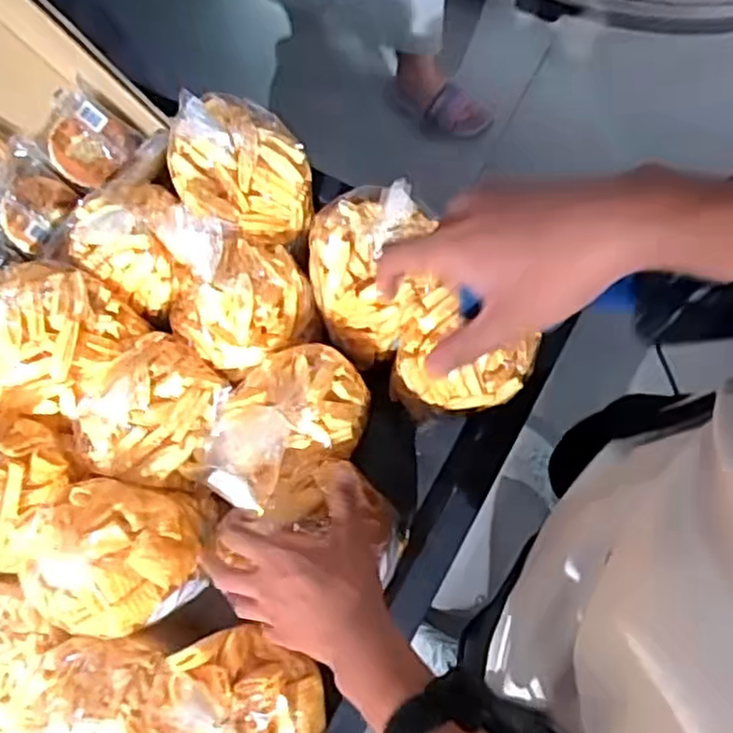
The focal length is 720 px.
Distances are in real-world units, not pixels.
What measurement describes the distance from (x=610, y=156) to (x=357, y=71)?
78.6cm

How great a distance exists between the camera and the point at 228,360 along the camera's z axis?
2.143 ft

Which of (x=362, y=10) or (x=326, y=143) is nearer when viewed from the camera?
(x=362, y=10)

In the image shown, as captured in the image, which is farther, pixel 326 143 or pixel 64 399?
pixel 326 143

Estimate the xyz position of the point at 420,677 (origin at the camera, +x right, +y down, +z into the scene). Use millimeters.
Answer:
(32, 186, 431)

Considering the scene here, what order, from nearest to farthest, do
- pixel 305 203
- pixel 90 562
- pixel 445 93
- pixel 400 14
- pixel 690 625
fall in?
pixel 690 625 < pixel 90 562 < pixel 305 203 < pixel 400 14 < pixel 445 93

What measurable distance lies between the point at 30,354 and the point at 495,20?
1.447m

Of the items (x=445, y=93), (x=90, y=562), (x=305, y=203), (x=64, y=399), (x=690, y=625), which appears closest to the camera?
(x=690, y=625)

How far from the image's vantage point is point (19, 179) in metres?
0.700

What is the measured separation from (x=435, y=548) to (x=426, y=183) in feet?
4.360

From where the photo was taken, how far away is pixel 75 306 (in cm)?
61.9

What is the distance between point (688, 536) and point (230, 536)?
1.022 feet

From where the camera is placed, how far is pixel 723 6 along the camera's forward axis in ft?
5.290

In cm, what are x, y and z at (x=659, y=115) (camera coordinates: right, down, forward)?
(79.0, -67.7, 194.7)

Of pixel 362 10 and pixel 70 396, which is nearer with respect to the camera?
pixel 70 396

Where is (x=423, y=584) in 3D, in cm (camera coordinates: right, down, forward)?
(5.2, 19.8, 65.4)

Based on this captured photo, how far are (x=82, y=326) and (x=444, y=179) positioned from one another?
1363 mm

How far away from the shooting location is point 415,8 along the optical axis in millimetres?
1313

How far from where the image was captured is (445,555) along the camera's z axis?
658 millimetres

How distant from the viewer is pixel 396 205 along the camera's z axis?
0.574m

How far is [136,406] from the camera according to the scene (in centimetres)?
60.0

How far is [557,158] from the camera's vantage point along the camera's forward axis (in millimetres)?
1943

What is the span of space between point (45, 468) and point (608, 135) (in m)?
1.777
